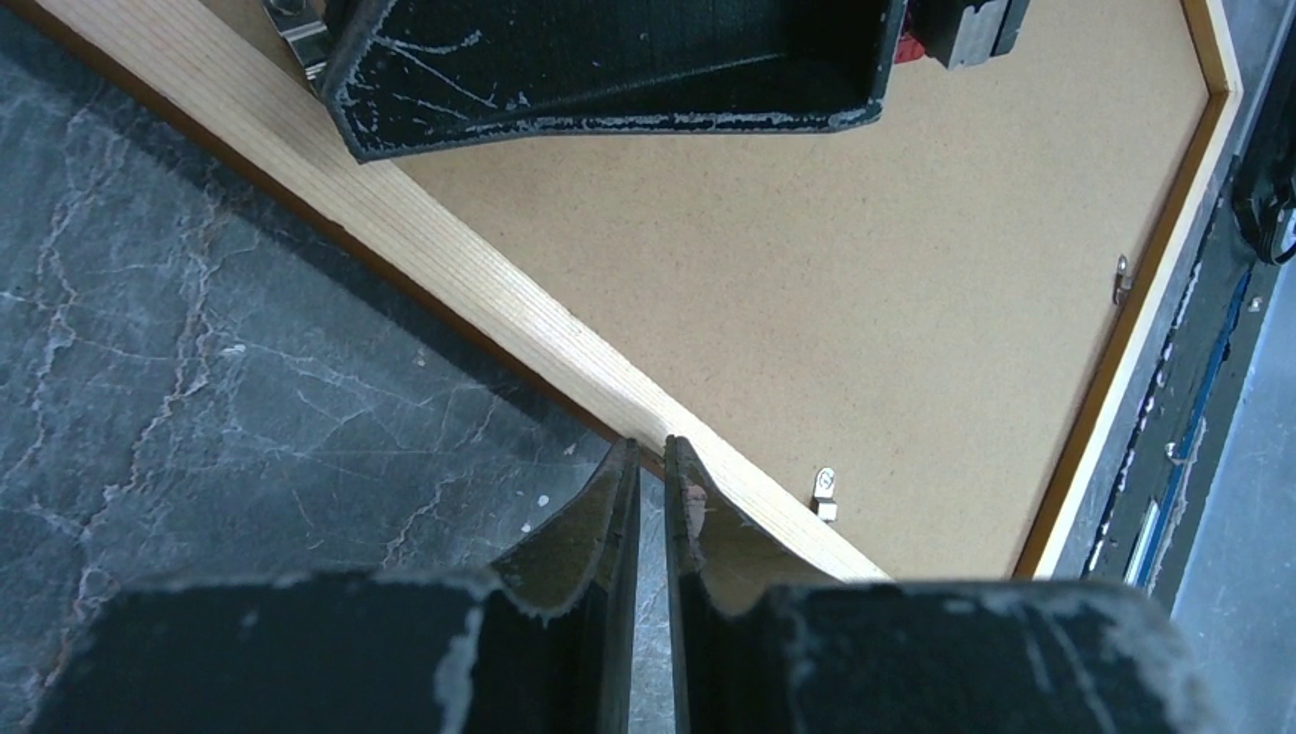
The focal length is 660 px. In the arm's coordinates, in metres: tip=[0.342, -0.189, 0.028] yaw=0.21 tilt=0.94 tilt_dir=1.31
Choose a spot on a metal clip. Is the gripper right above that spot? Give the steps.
Metal clip: at (303, 29)
Where the gripper would land: (614, 439)
Gap right in the image ≈ -0.066 m
Gap up in the image ≈ 0.079 m
Image right, in the arm's axes = (cos(yaw), sin(yaw)) = (cos(0.21), sin(0.21)) = (0.978, 0.208)
Image up, in the arm's axes = (-sin(yaw), cos(yaw)) = (-0.208, 0.978)
Move = gap right × image right + gap up × image up = -0.066 × (0.978, 0.208) + 0.079 × (-0.208, 0.978) = (-0.081, 0.064) m
New position = tip + move = (0.342, -0.189) + (-0.081, 0.064) = (0.261, -0.125) m
Length of the move = √((-0.081)² + 0.064²) = 0.103 m
Lined up (within 0.02 m)? 0.103 ≥ 0.02, so no
